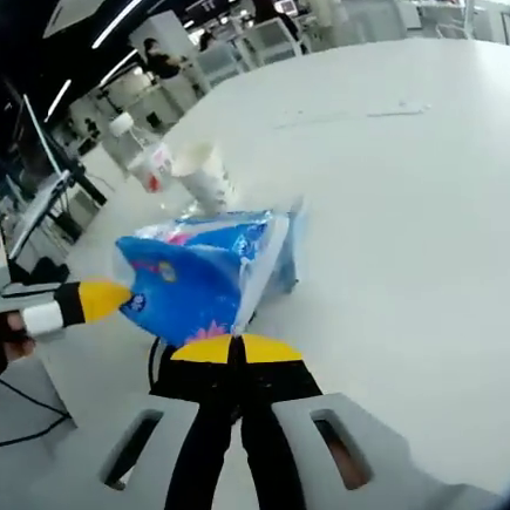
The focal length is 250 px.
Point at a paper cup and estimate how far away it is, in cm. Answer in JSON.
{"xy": [199, 171], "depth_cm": 28.4}
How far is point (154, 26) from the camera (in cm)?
324.4
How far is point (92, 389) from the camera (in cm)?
23.1
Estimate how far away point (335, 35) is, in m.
1.057
